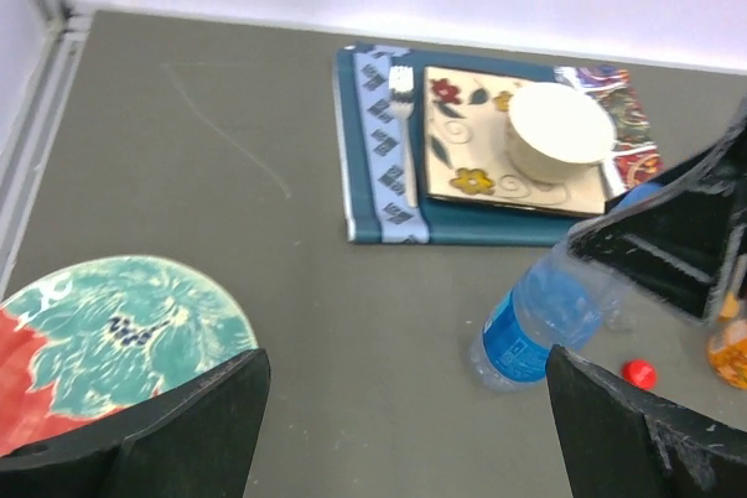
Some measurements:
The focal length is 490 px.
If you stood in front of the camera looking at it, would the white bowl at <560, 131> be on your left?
Yes
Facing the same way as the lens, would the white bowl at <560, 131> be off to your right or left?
Right
